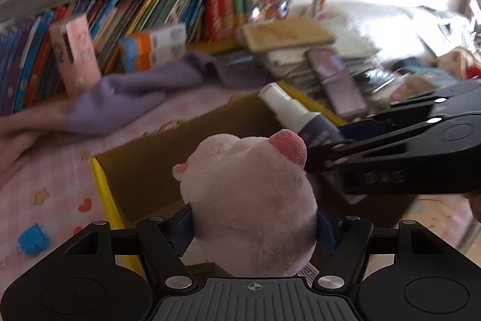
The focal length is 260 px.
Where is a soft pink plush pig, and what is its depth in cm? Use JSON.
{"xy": [251, 202], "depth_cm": 10.9}
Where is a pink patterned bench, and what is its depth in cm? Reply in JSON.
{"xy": [46, 181], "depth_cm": 33.0}
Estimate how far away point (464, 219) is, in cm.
29.6
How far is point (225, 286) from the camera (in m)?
0.059
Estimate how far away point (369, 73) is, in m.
0.565
